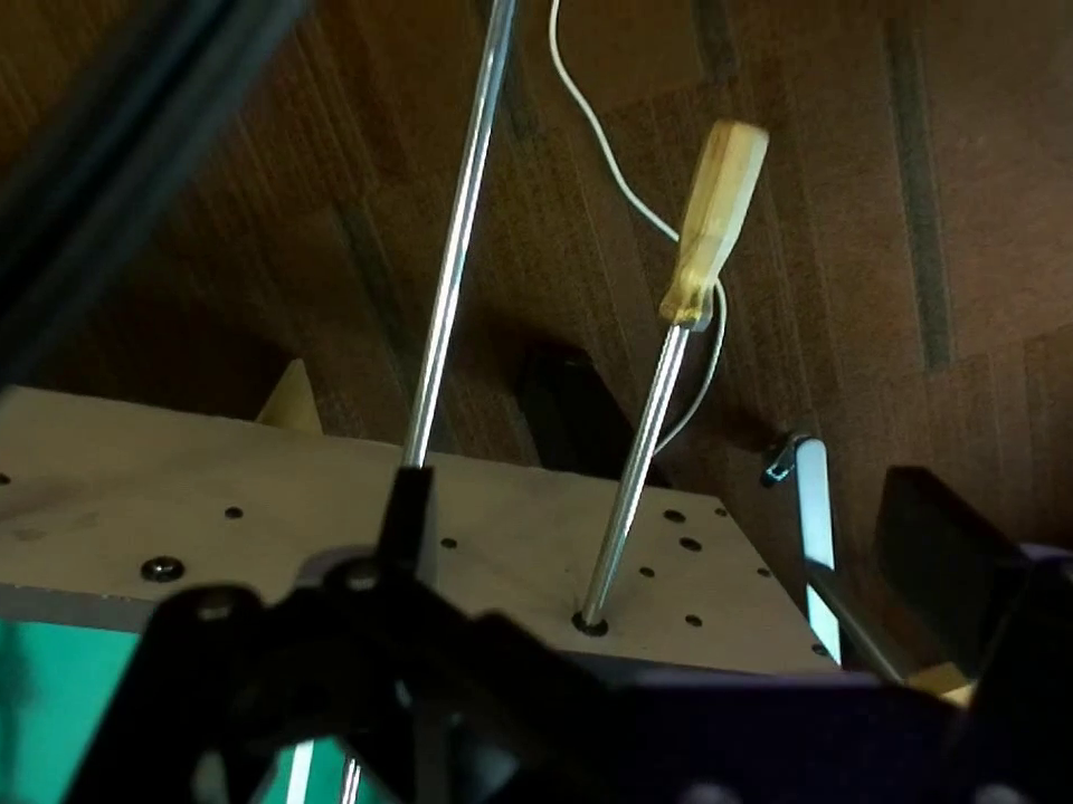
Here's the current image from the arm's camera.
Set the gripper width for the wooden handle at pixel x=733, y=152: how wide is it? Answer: 33 mm.
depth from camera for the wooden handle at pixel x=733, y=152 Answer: 471 mm.
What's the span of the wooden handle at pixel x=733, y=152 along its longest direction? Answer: 120 mm.
